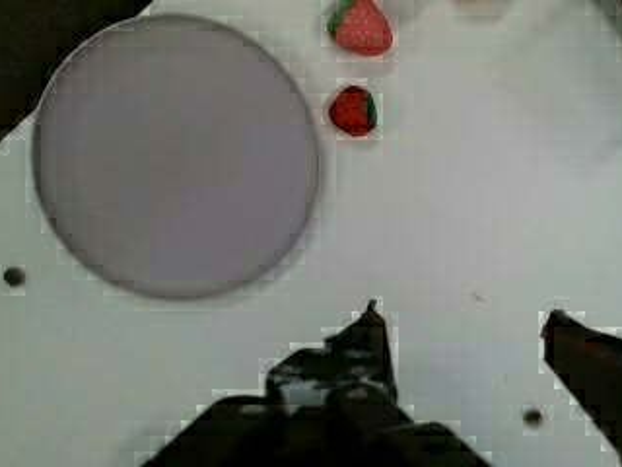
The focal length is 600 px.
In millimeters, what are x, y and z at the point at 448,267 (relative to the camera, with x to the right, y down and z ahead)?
(121, 30, 523)

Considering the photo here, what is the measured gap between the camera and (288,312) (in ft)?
1.749

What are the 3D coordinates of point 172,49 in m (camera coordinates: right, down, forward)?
(-0.116, -0.154, 0.509)

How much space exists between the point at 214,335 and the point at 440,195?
235 mm

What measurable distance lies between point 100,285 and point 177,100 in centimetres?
17.7

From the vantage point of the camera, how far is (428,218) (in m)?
0.526

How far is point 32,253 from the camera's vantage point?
55.1 centimetres

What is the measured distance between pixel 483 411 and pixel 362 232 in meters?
0.189

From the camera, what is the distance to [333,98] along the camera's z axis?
0.533 m

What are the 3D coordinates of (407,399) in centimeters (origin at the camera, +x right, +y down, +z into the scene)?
(8.5, 14.6, 52.3)

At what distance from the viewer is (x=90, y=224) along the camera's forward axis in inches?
20.83

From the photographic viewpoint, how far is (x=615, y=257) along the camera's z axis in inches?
20.10

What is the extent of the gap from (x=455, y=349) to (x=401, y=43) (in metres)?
0.276

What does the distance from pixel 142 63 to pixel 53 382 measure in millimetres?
289

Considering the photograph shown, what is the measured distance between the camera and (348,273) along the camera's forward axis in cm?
53.1

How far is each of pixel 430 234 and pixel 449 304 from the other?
2.53 inches

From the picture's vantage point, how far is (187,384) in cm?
53.9

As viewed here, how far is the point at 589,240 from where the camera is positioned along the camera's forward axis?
1.682ft
